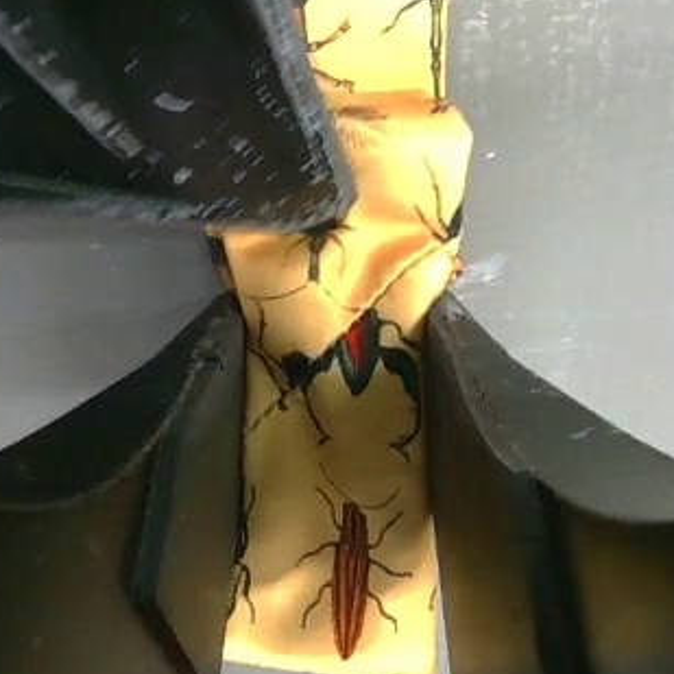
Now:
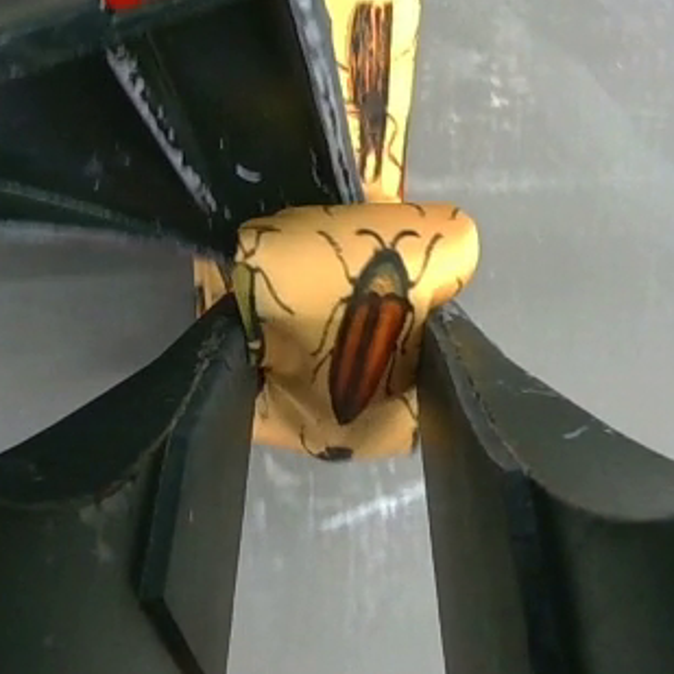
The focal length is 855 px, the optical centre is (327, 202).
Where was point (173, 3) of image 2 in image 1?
moved
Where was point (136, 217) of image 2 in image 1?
moved
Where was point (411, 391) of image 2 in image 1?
moved
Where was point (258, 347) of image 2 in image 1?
moved
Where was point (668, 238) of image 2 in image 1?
out of view
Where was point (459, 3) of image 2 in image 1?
out of view
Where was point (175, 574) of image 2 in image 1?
on the gripper
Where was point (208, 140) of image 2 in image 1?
moved
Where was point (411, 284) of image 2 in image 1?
moved
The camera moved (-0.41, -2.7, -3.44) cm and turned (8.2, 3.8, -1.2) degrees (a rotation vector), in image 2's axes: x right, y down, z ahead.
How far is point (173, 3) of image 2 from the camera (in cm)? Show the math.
In image 1: it moved, so can't triangulate
Depth: about 8.2 cm
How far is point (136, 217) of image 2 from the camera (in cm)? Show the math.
In image 1: it moved, so can't triangulate
Depth: about 13.1 cm
